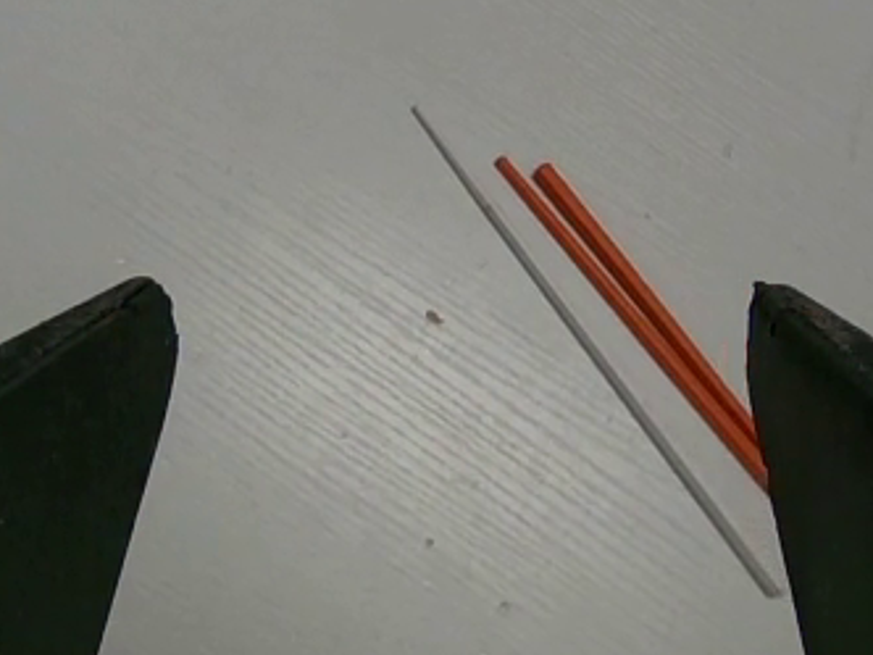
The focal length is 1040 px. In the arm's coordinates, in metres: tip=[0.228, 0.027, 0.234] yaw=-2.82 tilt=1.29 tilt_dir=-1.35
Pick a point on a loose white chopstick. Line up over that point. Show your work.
Loose white chopstick: at (592, 351)
Spot straight below the gripper: (271, 481)
Offset right in the image ≈ 0.116 m
Offset up in the image ≈ 0.052 m
Image right, in the arm's axes = (cos(yaw), sin(yaw)) = (cos(-2.82), sin(-2.82)) = (-0.949, -0.316)
Image up, in the arm's axes = (-sin(yaw), cos(yaw)) = (0.316, -0.949)
Move = offset right × image right + offset up × image up = 0.116 × (-0.949, -0.316) + 0.052 × (0.316, -0.949) = (-0.094, -0.086) m
New position = tip + move = (0.228, 0.027) + (-0.094, -0.086) = (0.134, -0.059) m
Length of the move = √((-0.094)² + (-0.086)²) = 0.127 m
Lined up to begin with (within 0.02 m)? 0.127 ≥ 0.02, so no
